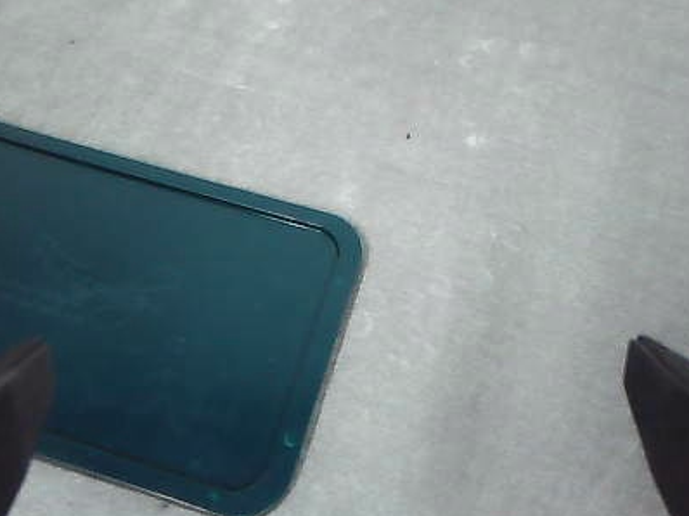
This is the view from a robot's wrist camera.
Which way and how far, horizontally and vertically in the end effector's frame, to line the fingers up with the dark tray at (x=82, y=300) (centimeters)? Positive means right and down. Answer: (-13.3, 13.4)
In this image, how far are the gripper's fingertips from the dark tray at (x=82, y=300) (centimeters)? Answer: 31.3
